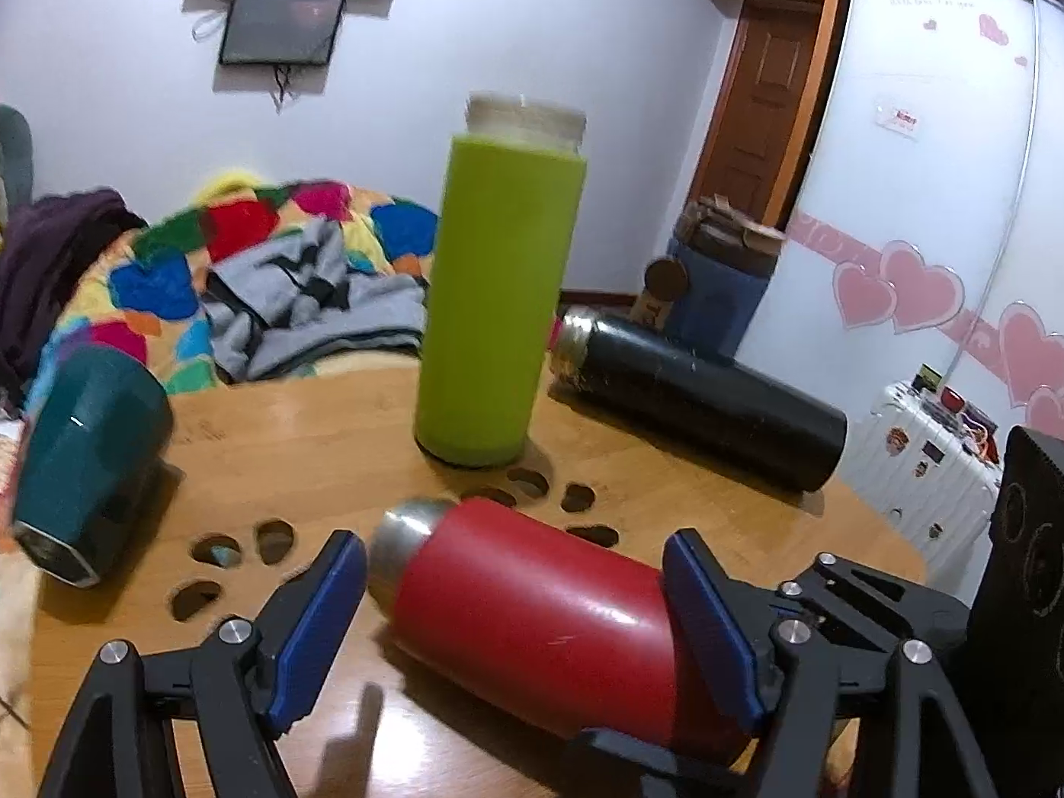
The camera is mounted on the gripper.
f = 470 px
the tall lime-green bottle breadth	6 cm
